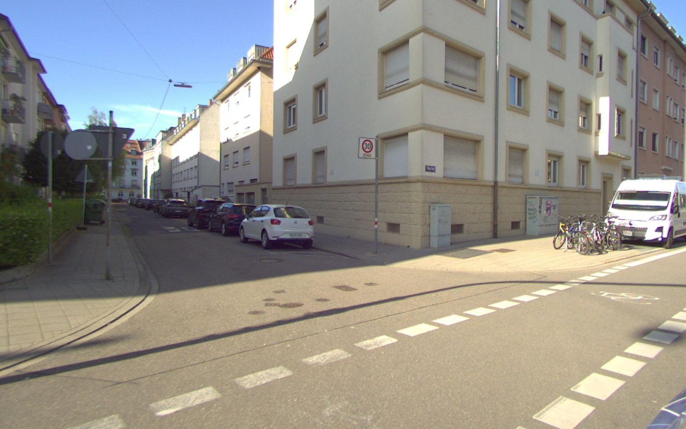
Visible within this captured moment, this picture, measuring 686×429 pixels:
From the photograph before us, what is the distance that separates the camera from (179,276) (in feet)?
28.3

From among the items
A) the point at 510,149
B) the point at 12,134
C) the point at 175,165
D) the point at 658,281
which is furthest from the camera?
the point at 175,165

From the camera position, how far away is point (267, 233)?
1333 cm

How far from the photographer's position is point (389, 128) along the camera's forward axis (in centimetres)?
1468

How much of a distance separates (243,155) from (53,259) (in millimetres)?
28671

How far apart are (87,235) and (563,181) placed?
21083 mm

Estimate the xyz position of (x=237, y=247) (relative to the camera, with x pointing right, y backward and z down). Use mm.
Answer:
(-3361, -13312, 1012)

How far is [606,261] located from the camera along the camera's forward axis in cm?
1075

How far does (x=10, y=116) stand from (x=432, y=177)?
1151 inches

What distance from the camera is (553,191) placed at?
19.4m

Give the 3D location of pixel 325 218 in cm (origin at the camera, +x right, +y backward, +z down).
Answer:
(-80, -1905, 16)

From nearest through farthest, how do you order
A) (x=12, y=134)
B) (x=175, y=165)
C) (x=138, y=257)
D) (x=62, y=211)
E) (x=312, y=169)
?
(x=138, y=257) → (x=62, y=211) → (x=312, y=169) → (x=12, y=134) → (x=175, y=165)

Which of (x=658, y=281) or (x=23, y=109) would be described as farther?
(x=23, y=109)

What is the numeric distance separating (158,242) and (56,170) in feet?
66.1

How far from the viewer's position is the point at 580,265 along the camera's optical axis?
10.1 meters

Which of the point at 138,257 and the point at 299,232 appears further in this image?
the point at 299,232

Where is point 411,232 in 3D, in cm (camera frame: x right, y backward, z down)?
(225, -1365, 56)

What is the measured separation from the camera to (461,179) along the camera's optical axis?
14487mm

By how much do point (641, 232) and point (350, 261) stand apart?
11.4 metres

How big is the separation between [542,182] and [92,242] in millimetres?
18084

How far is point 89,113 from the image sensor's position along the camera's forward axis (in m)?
74.8

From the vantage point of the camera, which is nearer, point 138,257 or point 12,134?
point 138,257

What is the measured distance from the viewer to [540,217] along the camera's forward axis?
57.2ft
